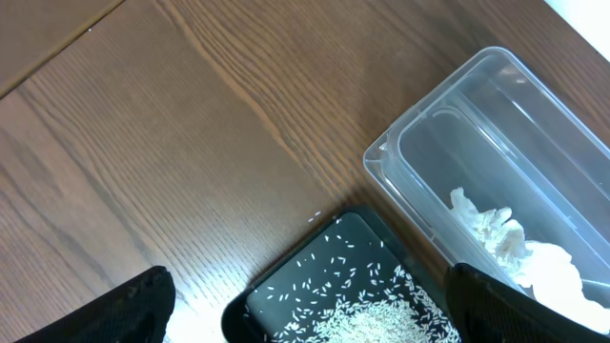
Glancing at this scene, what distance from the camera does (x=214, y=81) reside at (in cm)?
36.8

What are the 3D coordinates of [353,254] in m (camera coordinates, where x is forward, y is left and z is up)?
(0.338, -0.050, -0.090)

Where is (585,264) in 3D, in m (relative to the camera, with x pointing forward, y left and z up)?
(0.337, -0.307, -0.101)

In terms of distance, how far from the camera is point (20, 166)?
0.36m

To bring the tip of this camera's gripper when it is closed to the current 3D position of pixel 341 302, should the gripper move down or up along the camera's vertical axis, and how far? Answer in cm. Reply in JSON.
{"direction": "down", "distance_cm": 10.6}

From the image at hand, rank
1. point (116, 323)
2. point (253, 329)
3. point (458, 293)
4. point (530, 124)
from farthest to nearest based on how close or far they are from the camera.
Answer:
point (530, 124)
point (253, 329)
point (458, 293)
point (116, 323)

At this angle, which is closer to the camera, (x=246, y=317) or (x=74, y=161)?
(x=246, y=317)

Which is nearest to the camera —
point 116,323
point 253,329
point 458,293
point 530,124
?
point 116,323

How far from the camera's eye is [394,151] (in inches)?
13.81

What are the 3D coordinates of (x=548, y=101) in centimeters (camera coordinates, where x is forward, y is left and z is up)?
(36.0, -28.4, 8.4)

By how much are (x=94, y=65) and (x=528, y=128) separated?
52.2cm

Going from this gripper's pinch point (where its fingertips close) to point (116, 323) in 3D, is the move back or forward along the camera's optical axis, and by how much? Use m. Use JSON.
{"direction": "back", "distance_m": 0.027}

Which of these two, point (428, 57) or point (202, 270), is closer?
point (202, 270)

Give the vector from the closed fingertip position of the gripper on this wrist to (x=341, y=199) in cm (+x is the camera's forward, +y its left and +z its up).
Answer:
(25.4, -4.0, 0.3)

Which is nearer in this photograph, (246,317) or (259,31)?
(246,317)

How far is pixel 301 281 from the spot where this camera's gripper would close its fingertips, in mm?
254

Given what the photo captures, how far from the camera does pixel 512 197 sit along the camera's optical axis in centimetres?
34.8

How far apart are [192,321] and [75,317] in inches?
12.31

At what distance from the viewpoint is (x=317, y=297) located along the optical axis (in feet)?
1.09

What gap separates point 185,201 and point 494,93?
1.249 ft

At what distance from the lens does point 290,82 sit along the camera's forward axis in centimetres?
36.7

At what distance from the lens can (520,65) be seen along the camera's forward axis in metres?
0.36

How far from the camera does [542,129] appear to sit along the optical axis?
356 mm

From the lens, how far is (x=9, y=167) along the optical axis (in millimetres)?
358

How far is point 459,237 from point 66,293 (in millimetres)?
434

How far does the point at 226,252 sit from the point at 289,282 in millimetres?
77

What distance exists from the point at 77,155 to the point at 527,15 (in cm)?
56.5
